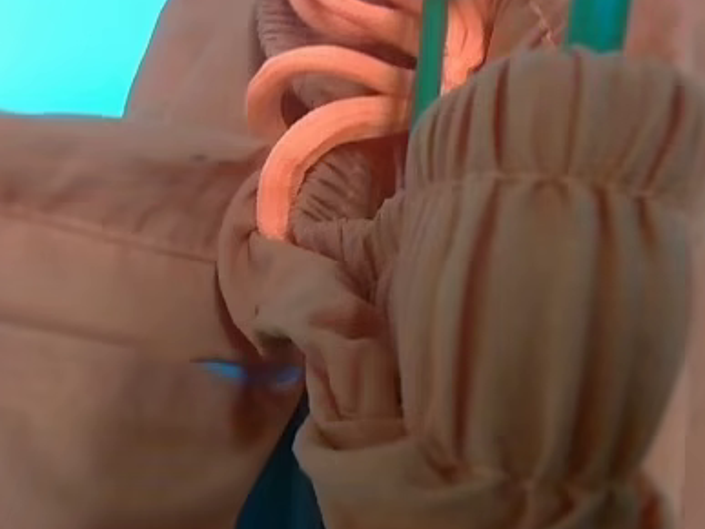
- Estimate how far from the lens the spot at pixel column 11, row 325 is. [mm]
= 92
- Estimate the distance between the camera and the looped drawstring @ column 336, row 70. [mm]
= 93
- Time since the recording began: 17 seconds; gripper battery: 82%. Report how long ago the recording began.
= 17 seconds ago
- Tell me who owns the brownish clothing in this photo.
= Can't tell from the photo.
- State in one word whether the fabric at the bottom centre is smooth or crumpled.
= Crumpled
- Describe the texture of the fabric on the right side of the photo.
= It is gathered into puckered vertical folds.
